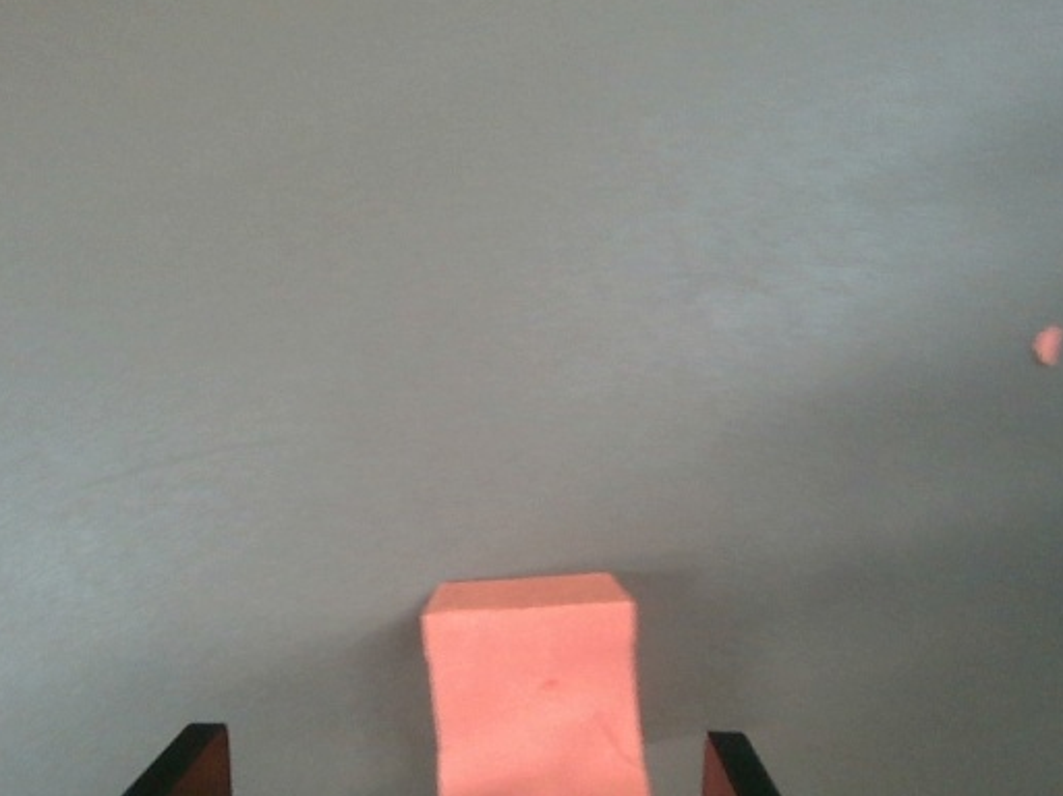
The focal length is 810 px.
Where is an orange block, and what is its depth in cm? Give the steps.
Pixel: (533, 656)
Edges: (433, 710), (635, 694)
Size in the image = √((635 − 433)² + (710 − 694)²) = 203 px
True size ≈ 5.6 cm
Depth = focal length × true size ÷ size in the image = 810 × 5.6 ÷ 203 = 22.3 cm
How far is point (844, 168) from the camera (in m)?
0.28
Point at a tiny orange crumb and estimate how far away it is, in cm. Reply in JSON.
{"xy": [1047, 340], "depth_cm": 27.4}
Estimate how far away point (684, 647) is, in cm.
27.7
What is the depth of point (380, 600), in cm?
27.8
